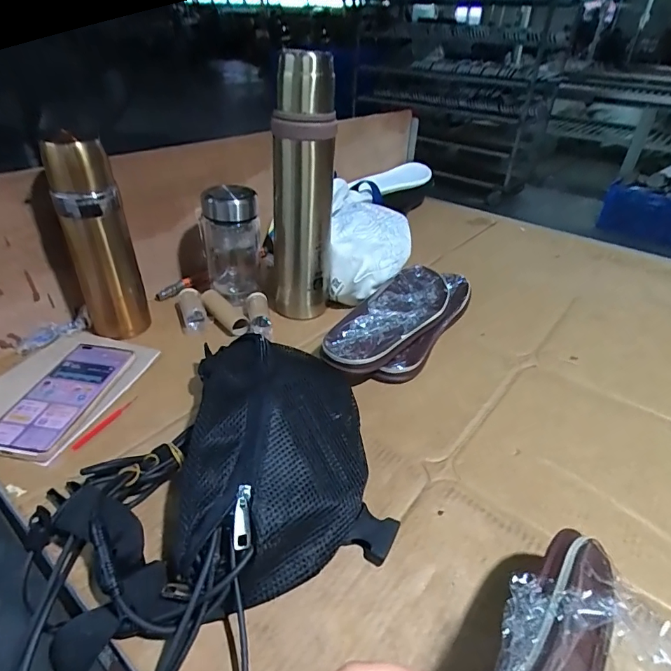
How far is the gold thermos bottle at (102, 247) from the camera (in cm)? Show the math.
Edges: (65, 131), (130, 338)
True size across the line of sight ≈ 26.0 cm
Apparent size = sqrt((130 - 65)^2 + (338 - 131)^2) = 217 px
Focal length ≈ 450 px
Depth = focal length * true size / apparent size = 450 * 26.0 / 217 = 53.9 cm
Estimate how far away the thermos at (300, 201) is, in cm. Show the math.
Edges: (303, 50), (303, 320)
True size across the line of sight ≈ 35.6 cm
Apparent size = 320 - 50 = 270 px
Depth = focal length * true size / apparent size = 450 * 35.6 / 270 = 59.3 cm
